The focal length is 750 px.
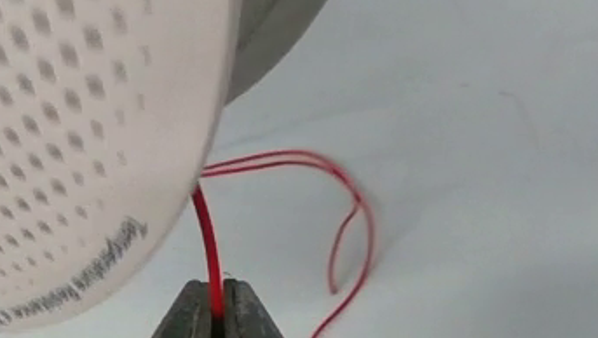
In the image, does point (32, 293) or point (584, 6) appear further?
point (584, 6)

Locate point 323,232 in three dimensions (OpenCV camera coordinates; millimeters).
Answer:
(10, 29, 341)

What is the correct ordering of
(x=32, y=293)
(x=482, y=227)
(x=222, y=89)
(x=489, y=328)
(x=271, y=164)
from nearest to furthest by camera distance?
(x=222, y=89) → (x=32, y=293) → (x=489, y=328) → (x=482, y=227) → (x=271, y=164)

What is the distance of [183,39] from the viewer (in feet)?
0.25

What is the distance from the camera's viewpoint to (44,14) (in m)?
0.08

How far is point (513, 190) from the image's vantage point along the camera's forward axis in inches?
13.17

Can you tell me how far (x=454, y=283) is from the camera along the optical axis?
317 millimetres

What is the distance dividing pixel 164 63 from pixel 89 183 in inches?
0.97

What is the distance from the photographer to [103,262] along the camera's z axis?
10.7 cm

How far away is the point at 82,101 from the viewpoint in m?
0.09

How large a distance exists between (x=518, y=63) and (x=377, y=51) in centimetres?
6.8

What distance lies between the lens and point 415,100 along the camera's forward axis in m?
0.37

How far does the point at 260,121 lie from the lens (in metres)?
0.38

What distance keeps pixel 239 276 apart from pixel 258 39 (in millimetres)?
206

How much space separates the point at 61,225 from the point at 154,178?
2.1 centimetres

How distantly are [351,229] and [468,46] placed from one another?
113mm

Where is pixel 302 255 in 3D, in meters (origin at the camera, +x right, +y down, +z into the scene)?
(0.001, 0.039, 0.336)

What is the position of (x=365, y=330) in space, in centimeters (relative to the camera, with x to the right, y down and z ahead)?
(2.7, 6.7, 31.2)

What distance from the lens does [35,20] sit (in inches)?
3.19

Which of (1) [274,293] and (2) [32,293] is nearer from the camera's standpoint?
(2) [32,293]

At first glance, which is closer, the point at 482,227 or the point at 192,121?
the point at 192,121

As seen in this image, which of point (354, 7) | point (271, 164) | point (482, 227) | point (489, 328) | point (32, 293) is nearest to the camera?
point (32, 293)

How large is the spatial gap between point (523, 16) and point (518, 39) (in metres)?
0.01
